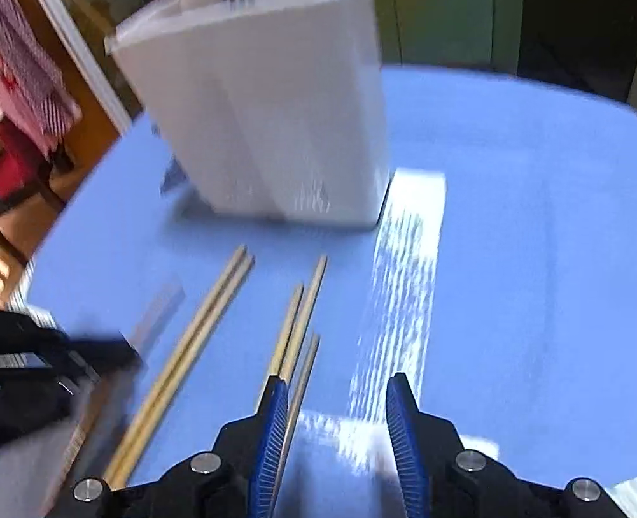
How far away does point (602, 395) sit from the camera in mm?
163

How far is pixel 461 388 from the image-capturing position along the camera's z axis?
18.8 centimetres

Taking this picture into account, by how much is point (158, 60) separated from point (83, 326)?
21.1 centimetres

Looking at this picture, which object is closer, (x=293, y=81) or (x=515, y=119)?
(x=293, y=81)

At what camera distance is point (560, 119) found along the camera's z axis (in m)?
0.288

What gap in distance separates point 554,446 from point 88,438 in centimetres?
28.7

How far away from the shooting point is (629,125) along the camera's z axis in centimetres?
27.2

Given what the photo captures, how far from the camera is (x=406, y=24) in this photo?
4.447 ft

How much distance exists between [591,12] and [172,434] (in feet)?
3.591

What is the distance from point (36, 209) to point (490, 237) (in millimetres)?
2290

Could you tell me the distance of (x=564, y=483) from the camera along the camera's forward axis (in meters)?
0.144

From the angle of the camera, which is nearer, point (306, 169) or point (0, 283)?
point (306, 169)

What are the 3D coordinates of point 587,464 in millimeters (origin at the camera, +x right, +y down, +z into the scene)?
(139, 102, 146)

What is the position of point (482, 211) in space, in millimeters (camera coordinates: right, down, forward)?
(110, -34, 249)

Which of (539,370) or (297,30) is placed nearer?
(297,30)

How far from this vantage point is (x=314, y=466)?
18.2 cm

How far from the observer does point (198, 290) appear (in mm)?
263
